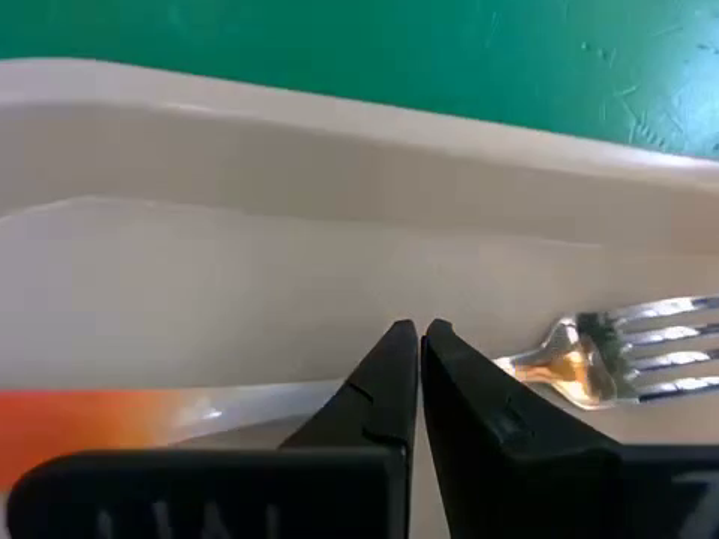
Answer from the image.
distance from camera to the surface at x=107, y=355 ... 98 mm.
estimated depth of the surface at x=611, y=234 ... 126 mm.
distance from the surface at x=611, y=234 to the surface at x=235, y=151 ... 96 mm.
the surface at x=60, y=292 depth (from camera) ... 99 mm.
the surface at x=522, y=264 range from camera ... 123 mm.
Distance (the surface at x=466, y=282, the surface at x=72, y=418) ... 87 mm.
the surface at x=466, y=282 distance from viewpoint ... 119 mm.
